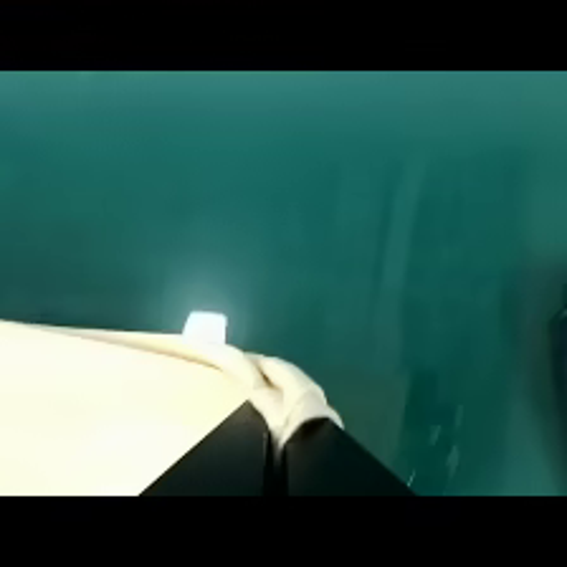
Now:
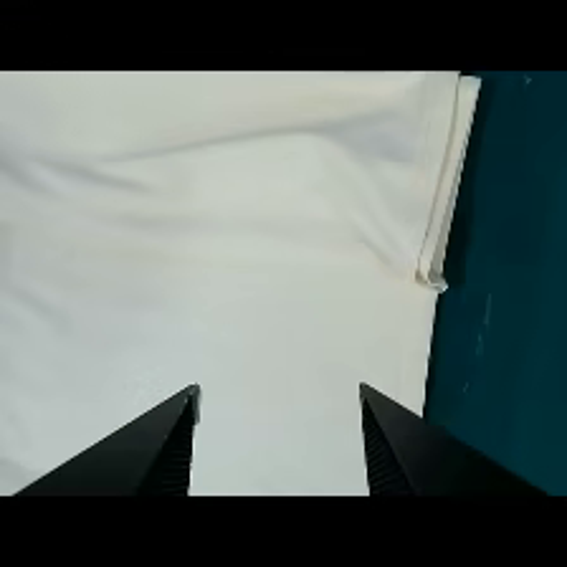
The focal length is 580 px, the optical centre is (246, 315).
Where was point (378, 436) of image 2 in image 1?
on the gripper
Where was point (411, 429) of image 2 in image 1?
on the gripper
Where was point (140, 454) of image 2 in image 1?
on the gripper
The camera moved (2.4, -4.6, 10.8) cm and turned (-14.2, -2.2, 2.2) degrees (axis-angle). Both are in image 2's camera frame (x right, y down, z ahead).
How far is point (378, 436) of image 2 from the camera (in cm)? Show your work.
In image 1: it moves with the camera, so can't triangulate
Estimated depth ~ 14.2 cm
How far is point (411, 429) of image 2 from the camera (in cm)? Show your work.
In image 1: it moves with the camera, so can't triangulate
Estimated depth ~ 13.2 cm
